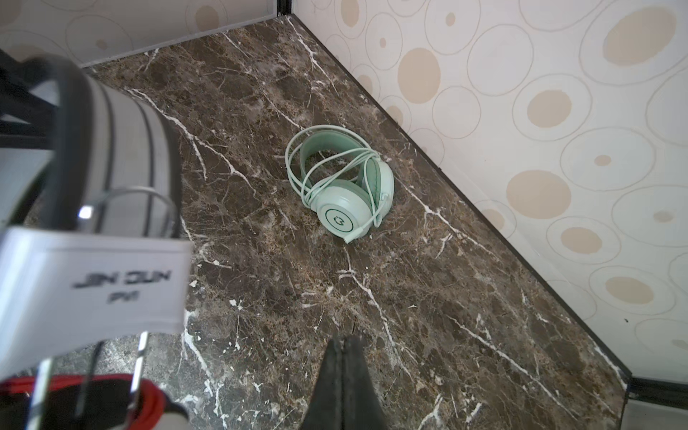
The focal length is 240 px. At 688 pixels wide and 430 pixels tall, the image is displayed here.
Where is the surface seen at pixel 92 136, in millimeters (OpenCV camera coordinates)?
(-75, -21, 72)

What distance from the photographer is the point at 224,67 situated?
527 mm

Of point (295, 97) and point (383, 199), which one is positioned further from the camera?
point (295, 97)

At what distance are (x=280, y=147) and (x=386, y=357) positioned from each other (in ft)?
1.318

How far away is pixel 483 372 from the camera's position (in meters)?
0.413

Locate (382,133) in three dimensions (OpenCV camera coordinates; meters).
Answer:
(0.092, -0.172, 0.570)

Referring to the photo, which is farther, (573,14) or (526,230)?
(526,230)

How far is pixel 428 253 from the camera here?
47.7 centimetres

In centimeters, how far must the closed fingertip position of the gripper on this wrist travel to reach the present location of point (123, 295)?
7.3

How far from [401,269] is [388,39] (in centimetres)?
46.5

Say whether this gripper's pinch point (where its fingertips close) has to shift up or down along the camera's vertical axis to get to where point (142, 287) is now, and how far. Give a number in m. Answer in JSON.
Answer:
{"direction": "up", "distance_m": 0.029}

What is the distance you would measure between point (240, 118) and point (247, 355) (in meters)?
0.402

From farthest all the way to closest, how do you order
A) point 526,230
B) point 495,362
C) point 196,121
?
1. point 526,230
2. point 196,121
3. point 495,362

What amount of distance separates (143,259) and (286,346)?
33.0 centimetres

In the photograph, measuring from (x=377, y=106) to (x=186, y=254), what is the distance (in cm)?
61.3

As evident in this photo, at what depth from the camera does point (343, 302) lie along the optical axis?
1.309 ft

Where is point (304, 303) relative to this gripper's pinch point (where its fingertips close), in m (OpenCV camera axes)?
(-0.061, 0.087, 0.289)

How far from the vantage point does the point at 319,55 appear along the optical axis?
24.38 inches

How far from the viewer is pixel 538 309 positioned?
491mm

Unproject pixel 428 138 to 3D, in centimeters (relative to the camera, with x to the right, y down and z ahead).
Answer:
(20.5, -16.6, 58.7)

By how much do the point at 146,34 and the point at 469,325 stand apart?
87.0 centimetres

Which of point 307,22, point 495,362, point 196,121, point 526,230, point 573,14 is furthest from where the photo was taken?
point 307,22

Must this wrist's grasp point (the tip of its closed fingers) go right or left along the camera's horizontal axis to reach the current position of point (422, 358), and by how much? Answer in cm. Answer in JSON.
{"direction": "right", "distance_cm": 13.1}

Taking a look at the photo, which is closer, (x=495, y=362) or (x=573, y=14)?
(x=573, y=14)

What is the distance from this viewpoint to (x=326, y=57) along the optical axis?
623 mm

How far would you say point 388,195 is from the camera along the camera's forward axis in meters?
0.393

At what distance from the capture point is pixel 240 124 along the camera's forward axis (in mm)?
481
